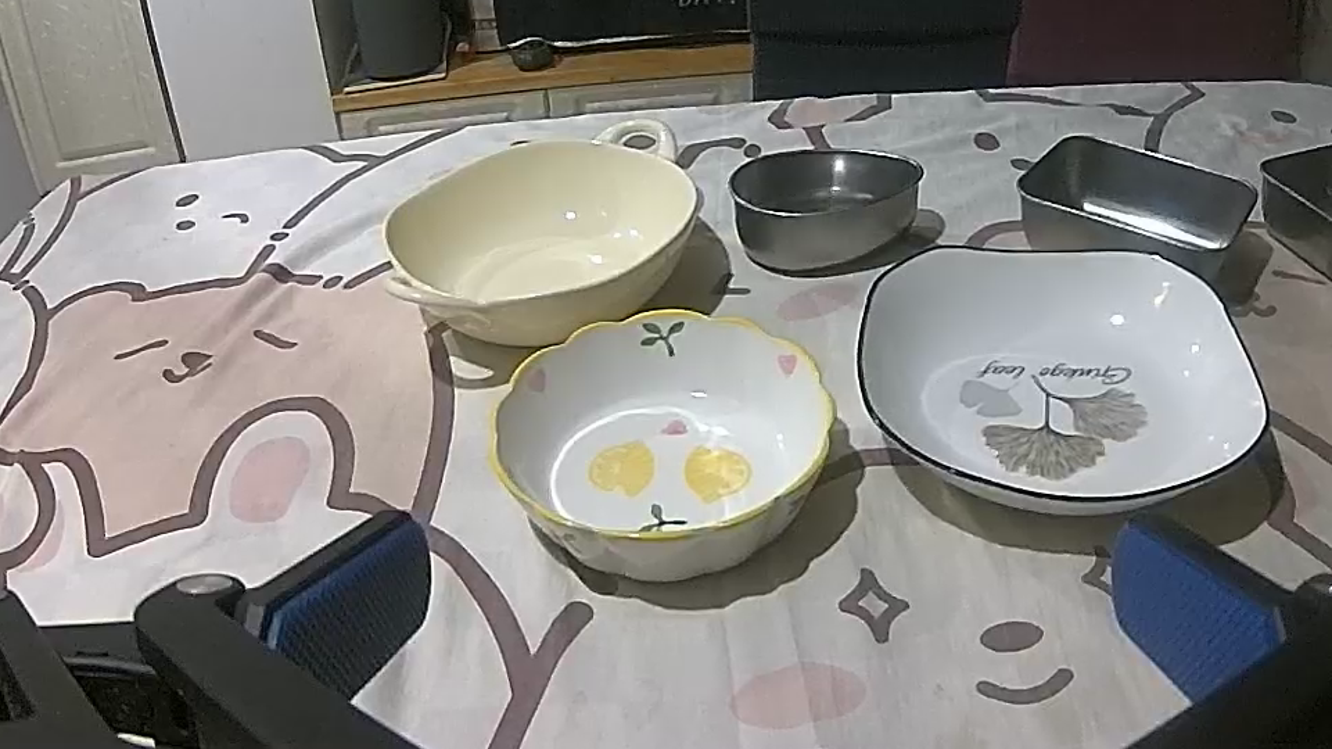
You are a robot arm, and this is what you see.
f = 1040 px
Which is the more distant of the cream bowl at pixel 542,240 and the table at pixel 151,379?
cream bowl
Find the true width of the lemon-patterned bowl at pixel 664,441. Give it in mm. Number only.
148
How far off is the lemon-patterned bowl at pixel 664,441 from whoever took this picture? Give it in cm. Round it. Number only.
48
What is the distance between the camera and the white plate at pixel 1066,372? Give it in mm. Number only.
519
